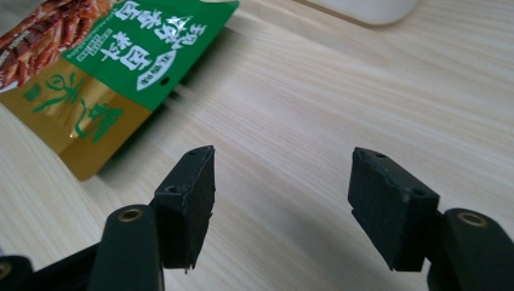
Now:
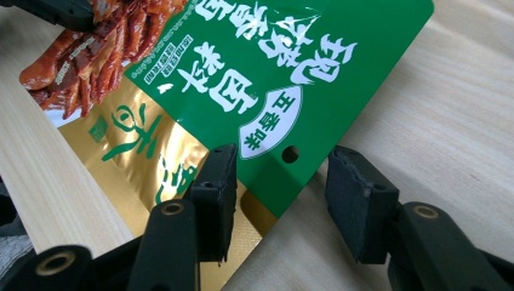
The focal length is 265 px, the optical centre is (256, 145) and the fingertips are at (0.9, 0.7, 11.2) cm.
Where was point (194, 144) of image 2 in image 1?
[107, 90]
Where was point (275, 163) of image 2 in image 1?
[156, 87]
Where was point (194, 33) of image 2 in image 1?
[113, 27]
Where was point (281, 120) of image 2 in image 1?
[163, 67]
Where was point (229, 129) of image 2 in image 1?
[131, 78]
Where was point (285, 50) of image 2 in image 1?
[171, 34]
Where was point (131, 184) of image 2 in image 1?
[57, 122]
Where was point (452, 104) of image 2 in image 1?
[262, 55]
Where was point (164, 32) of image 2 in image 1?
[92, 28]
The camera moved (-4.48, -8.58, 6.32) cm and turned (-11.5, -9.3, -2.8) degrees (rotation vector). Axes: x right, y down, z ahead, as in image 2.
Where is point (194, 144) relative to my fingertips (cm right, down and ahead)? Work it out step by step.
In image 1: (107, 90)
Lens distortion: small
Without the rotation = (107, 90) rotated by (11.5, 9.3, 2.8) degrees = (156, 31)
Shift in y = 31 − 144 = -113 px
Pixels from centre = 31 − 145 = -114 px
Depth = (focal length × move down − pixels from centre × move ahead) / shift = (265 × (-8.58) − (-114) × 6.32) / (-113) = (-2273.7 − (-720.48)) / (-113) = -1553.22 / (-113) = 13.7 cm
Right of the camera = (x − centre x) × depth / focal length = (194 − 256) × 13.7 / 265 = -3.2 cm
Down from the camera = (y − centre y) × depth / focal length = (144 − 145) × 13.7 / 265 = -0.1 cm
From the fingertips = (right, down, depth) − fingertips = (-3.2, -0.1, 13.7) − (0.9, 0.7, 11.2) = (-4.1, -0.8, 2.5) cm
Would the fingertips close on that exact spot? no
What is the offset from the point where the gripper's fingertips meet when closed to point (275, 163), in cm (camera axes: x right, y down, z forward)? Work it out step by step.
In image 1: (156, 87)
Lens distortion: small
Without the rotation = (156, 87) rotated by (11.5, 9.3, 2.8) degrees = (202, 28)
Shift in y = 28 − 163 = -135 px
Pixels from centre = 28 − 145 = -117 px
Depth = (focal length × move down − pixels from centre × move ahead) / shift = (265 × (-8.58) − (-117) × 6.32) / (-135) = (-2273.7 − (-739.44)) / (-135) = -1534.26 / (-135) = 11.4 cm
Right of the camera = (x − centre x) × depth / focal length = (275 − 256) × 11.4 / 265 = 0.8 cm
Down from the camera = (y − centre y) × depth / focal length = (163 − 145) × 11.4 / 265 = 0.8 cm
From the fingertips = (right, down, depth) − fingertips = (0.8, 0.8, 11.4) − (0.9, 0.7, 11.2) = (-0.1, 0.1, 0.2) cm
Would the fingertips close on that exact spot? yes
